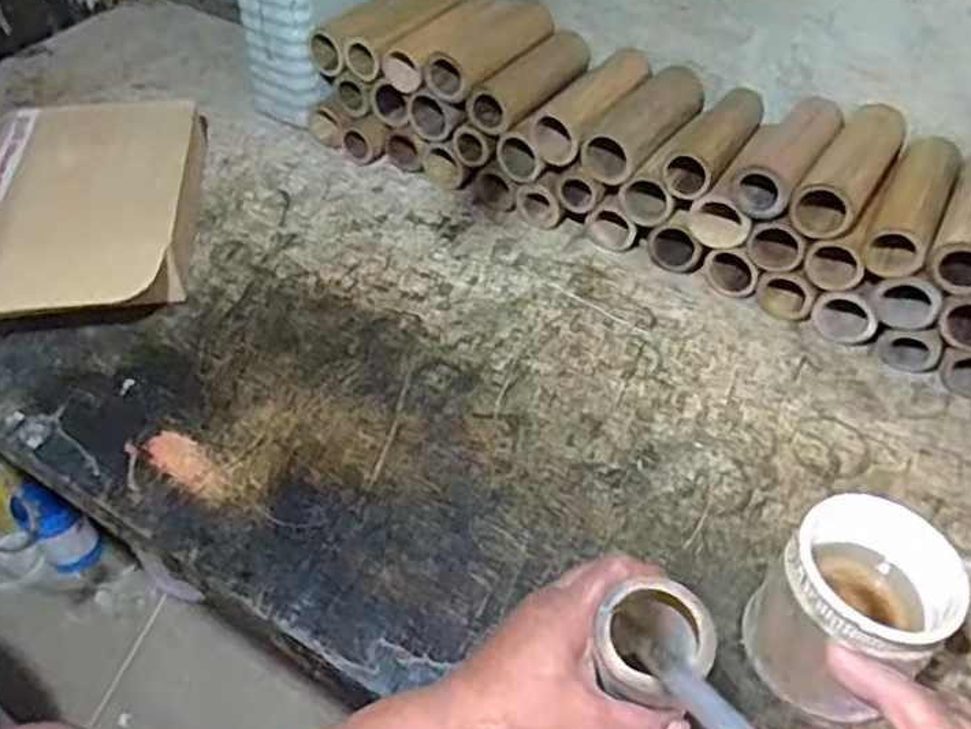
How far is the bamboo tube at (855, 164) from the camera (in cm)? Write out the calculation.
Endpoints: (894, 108), (804, 236)
Actual size ≈ 14.7 cm
Size in the image = √((894 − 804)² + (236 − 108)²) = 156 px
Focal length ≈ 850 px
Depth = focal length × actual size ÷ size in the image = 850 × 14.7 ÷ 156 = 80.1 cm
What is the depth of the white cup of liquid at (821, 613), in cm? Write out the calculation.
Endpoints: (918, 515), (790, 706)
Actual size ≈ 14.7 cm
Size in the image = √((918 − 790)² + (706 − 515)²) = 230 px
Depth = focal length × actual size ÷ size in the image = 850 × 14.7 ÷ 230 = 54.3 cm
